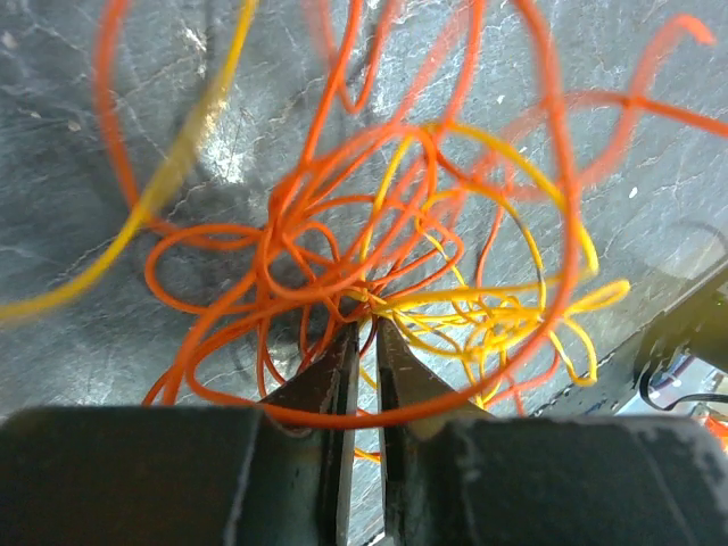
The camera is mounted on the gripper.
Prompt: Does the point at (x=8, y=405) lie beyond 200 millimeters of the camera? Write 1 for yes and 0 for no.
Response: 0

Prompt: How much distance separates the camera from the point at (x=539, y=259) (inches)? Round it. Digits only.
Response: 8

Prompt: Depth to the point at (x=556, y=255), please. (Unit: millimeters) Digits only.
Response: 217

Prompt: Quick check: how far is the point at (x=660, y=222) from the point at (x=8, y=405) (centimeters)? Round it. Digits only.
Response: 33

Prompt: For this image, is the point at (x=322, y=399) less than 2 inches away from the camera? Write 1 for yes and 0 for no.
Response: 0

